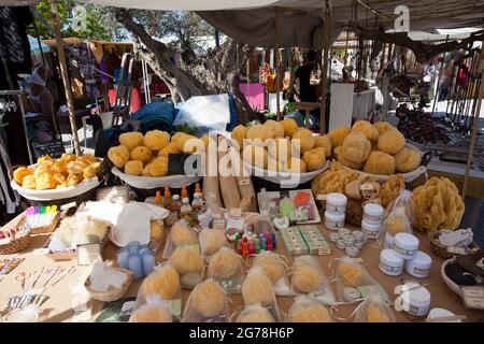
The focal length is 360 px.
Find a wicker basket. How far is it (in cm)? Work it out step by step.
Location: (112, 291)
Edges: (90, 296), (131, 281)
Apparent size = √((131 − 90)² + (296 − 281)²) = 44 px
Actual size ≈ 14.1 cm
Distance = focal length × actual size / apparent size = 360 × 14.1 / 44 = 115.4 cm
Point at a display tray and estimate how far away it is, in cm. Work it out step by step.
Location: (57, 192)
Edges: (14, 189), (100, 183)
Apparent size = √((100 − 14)² + (189 − 183)²) = 86 px
Actual size ≈ 41.8 cm
Distance = focal length × actual size / apparent size = 360 × 41.8 / 86 = 175.0 cm
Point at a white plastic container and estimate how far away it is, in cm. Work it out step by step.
Location: (414, 300)
Edges: (399, 296), (429, 305)
Apparent size = √((429 − 399)² + (305 − 296)²) = 31 px
Actual size ≈ 9.5 cm
Distance = focal length × actual size / apparent size = 360 × 9.5 / 31 = 110.3 cm
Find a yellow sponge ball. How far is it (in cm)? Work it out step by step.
Location: (208, 299)
Edges: (205, 281), (211, 316)
Apparent size = √((211 − 205)² + (316 − 281)²) = 36 px
Actual size ≈ 10.8 cm
Distance = focal length × actual size / apparent size = 360 × 10.8 / 36 = 108.0 cm
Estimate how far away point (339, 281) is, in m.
1.230
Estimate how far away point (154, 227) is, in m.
1.487
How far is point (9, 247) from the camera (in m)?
1.442
